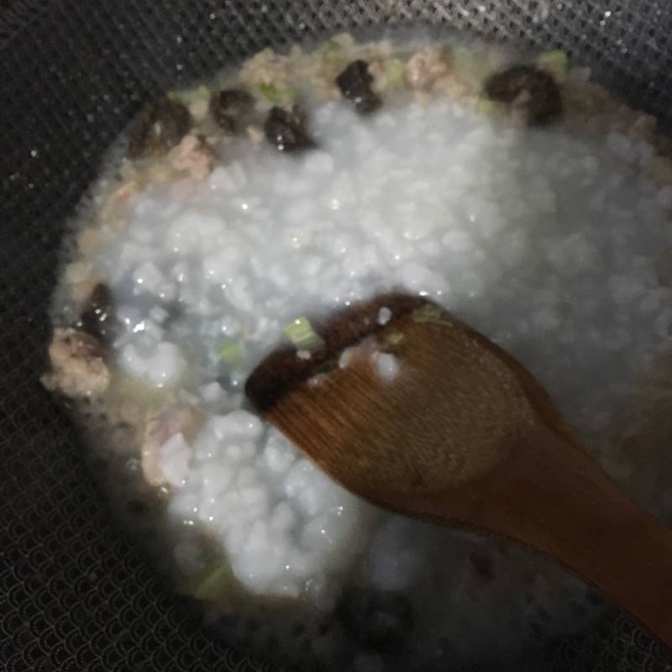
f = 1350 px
the green vegetable bit at (210, 581) distance from lens	41 centimetres
Euclidean distance the green vegetable bit at (210, 581) to pixel (330, 367)	8 centimetres
camera depth of pixel (330, 367)	41 centimetres
depth at pixel (199, 565)	42 centimetres
